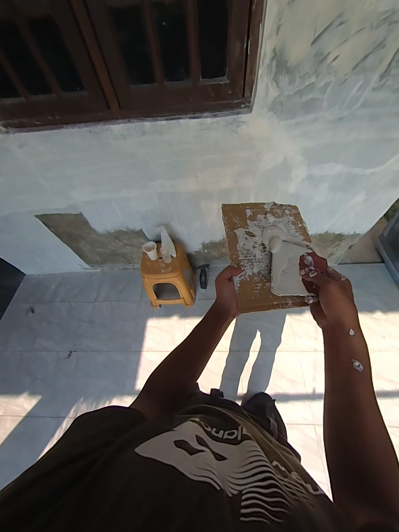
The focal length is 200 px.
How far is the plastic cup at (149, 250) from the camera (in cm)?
134.2
